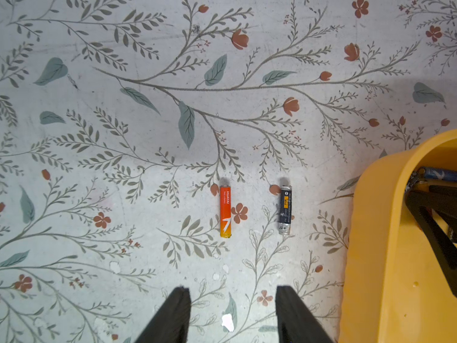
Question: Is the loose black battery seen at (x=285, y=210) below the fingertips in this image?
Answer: no

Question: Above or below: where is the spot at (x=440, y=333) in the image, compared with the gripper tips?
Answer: below

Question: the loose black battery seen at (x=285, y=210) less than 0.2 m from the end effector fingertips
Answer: yes

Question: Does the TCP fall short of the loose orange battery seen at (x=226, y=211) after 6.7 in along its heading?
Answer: no

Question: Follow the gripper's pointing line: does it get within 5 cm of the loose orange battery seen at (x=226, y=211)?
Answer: yes

